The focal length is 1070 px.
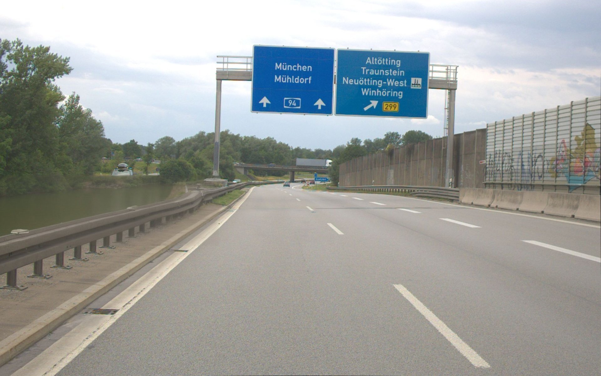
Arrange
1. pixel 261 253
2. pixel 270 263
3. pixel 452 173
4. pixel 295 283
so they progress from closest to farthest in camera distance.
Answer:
pixel 295 283, pixel 270 263, pixel 261 253, pixel 452 173

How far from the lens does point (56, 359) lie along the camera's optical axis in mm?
8793

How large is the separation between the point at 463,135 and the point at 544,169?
72.2 ft

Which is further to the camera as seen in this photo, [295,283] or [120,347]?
[295,283]

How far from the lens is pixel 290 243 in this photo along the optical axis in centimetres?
2345

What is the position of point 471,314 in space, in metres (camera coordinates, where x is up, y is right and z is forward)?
(-1.43, 1.90, 11.81)

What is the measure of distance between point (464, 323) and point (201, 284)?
473cm

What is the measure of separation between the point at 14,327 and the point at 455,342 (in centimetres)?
399

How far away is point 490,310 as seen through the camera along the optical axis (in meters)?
12.2

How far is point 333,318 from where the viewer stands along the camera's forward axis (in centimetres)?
1138

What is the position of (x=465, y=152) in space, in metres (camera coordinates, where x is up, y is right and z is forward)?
(2.07, 11.00, 70.50)

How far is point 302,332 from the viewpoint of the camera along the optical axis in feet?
33.9

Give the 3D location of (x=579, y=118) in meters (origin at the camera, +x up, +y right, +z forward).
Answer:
(2.55, 10.95, 41.83)

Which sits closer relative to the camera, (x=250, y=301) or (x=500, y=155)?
(x=250, y=301)

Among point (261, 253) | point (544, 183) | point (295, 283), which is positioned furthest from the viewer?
point (544, 183)

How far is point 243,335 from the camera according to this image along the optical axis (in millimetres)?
10235

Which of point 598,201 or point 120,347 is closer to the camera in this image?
point 120,347

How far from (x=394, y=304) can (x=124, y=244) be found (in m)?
8.43

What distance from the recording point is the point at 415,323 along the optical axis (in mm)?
11050

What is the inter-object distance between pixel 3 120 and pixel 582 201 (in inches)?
1995

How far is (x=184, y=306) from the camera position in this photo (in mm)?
12270

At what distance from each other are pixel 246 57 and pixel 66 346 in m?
59.9

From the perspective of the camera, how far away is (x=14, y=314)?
34.4ft
